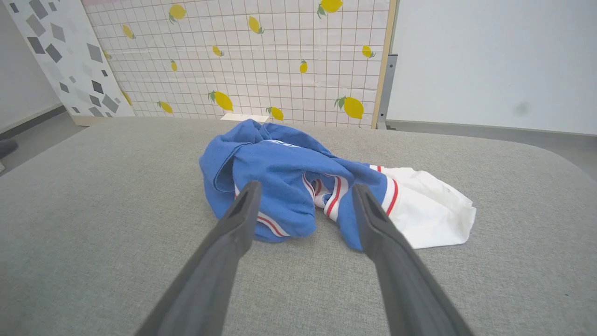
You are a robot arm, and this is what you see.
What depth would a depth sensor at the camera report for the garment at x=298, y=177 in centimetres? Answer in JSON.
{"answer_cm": 24.2}
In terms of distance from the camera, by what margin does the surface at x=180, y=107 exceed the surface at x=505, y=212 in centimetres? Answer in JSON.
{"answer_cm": 79.8}
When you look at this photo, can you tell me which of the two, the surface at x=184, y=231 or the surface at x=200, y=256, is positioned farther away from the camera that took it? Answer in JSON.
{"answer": "surface at x=184, y=231"}
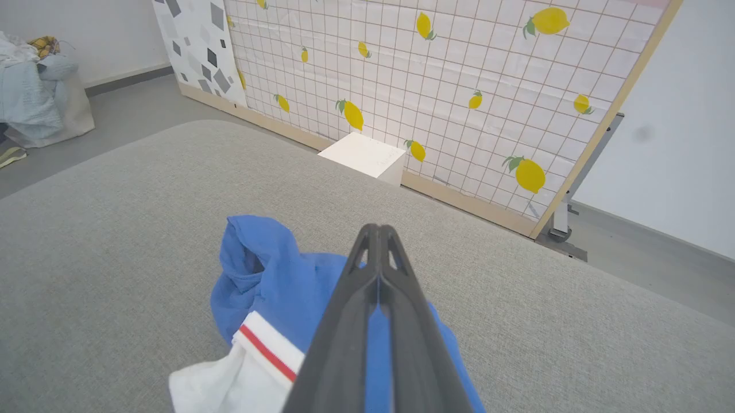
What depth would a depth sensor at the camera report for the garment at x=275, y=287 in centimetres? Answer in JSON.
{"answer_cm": 19.2}
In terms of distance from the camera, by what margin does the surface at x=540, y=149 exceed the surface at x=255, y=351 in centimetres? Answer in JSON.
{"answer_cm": 51.3}
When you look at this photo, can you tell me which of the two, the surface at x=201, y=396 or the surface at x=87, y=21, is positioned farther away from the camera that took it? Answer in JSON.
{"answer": "surface at x=87, y=21"}
